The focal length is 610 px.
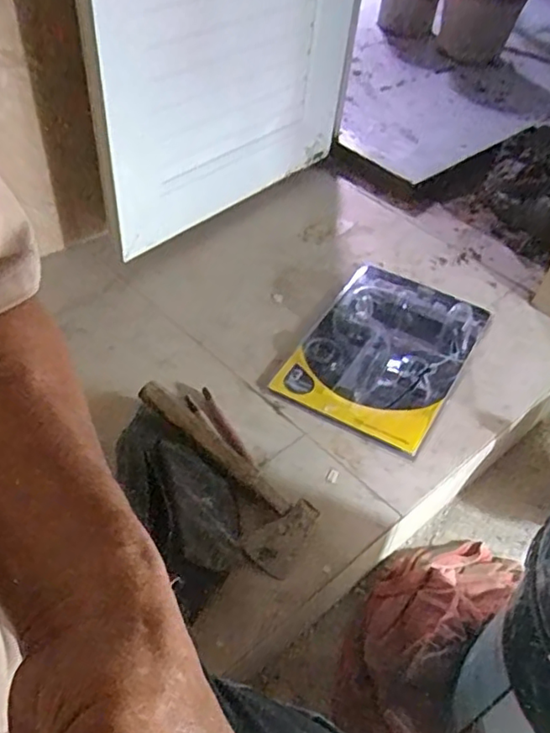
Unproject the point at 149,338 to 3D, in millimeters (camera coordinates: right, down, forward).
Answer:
(-224, -44, 1110)

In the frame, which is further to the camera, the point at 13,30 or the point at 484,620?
the point at 13,30

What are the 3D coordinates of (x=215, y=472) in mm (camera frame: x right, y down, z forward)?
(-82, 149, 835)

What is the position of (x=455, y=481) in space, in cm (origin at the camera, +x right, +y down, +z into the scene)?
(28.5, 18.4, 94.9)

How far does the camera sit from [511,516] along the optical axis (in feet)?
3.354

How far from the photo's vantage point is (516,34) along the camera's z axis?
7.918ft

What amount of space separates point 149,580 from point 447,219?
51.49 inches

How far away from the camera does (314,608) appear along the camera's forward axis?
780mm

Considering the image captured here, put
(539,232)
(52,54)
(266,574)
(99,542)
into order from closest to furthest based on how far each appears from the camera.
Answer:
1. (99,542)
2. (266,574)
3. (52,54)
4. (539,232)

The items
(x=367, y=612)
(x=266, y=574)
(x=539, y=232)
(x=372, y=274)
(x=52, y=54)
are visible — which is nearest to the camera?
(x=266, y=574)

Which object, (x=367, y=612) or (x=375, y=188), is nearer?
(x=367, y=612)

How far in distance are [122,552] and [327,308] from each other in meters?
0.961

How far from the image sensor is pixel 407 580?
876 millimetres

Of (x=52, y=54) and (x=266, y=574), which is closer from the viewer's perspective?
(x=266, y=574)

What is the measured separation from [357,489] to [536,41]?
2137mm

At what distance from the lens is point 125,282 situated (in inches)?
46.28

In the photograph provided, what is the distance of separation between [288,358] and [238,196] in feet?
1.597

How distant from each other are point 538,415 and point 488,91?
1.049m

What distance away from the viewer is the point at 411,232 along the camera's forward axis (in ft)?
4.455

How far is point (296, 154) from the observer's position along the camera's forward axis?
1465 mm

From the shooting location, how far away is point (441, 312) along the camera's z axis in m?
1.124

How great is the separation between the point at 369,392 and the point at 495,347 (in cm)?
29.3

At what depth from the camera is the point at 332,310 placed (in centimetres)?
112.8
